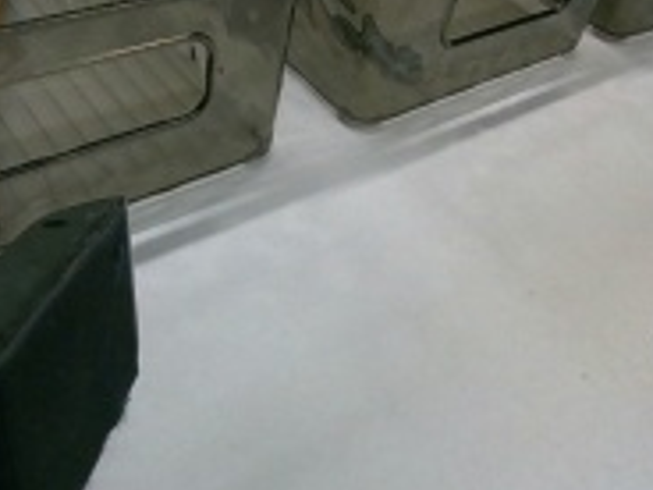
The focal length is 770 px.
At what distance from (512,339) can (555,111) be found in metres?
0.137

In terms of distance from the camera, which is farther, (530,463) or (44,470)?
(530,463)

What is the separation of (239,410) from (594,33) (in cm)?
29.2

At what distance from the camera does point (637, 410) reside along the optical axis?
0.765 ft

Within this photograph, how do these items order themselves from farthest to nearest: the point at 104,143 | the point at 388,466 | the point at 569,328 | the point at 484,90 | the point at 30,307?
the point at 484,90 > the point at 569,328 > the point at 104,143 > the point at 388,466 > the point at 30,307

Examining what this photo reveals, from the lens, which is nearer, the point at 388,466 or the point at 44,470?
the point at 44,470

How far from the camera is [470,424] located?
220 mm

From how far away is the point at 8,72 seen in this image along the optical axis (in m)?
0.192

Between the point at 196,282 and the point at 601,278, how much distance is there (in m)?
0.140

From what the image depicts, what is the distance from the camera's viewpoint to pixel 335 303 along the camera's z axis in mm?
242

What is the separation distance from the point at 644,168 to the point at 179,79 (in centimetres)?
19.6

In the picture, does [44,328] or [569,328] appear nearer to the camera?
[44,328]

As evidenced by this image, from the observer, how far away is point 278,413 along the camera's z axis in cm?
21.2

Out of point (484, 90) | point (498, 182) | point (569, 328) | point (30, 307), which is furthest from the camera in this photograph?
point (484, 90)

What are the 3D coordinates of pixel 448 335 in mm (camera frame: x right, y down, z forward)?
(38, 28, 241)

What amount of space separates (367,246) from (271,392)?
2.63 inches

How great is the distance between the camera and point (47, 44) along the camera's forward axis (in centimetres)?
19.3

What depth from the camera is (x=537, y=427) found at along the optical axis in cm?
22.3

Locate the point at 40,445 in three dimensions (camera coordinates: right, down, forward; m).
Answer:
(-0.026, 0.018, 0.073)

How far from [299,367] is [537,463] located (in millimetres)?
71

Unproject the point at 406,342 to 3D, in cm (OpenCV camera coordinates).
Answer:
(2.4, 2.9, 23.7)

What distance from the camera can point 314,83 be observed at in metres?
0.313

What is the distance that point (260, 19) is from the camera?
0.763 feet
